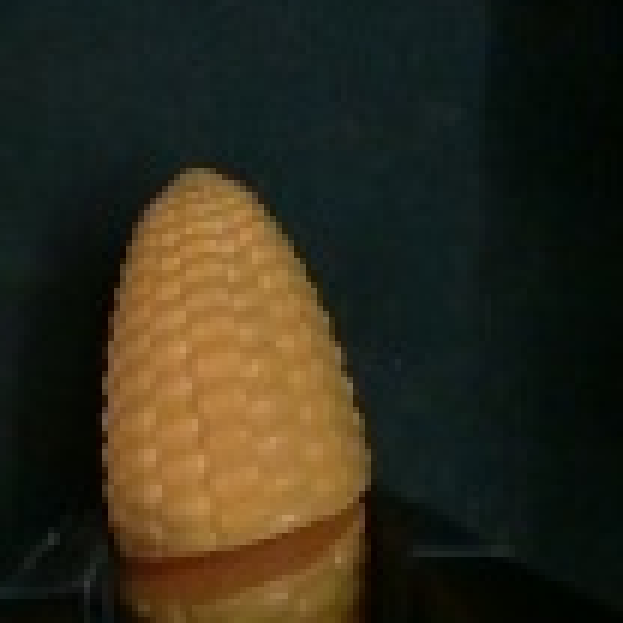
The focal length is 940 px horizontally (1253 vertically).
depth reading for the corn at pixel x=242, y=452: 11.7 centimetres
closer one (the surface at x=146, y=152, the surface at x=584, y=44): The surface at x=146, y=152
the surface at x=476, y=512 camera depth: 17.3 centimetres
